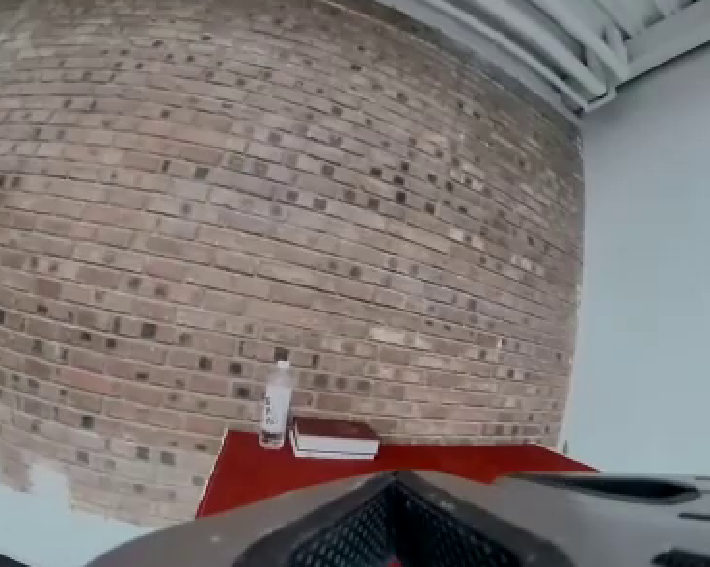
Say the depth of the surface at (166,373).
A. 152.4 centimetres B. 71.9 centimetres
B
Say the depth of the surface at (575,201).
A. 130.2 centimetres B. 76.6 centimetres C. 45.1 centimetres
A
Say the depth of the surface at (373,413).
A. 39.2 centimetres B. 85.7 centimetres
B
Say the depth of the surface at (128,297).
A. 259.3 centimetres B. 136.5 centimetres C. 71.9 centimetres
C
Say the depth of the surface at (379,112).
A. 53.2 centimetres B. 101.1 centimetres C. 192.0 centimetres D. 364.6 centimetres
B
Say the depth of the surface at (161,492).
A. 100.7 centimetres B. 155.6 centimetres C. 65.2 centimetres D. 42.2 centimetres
C
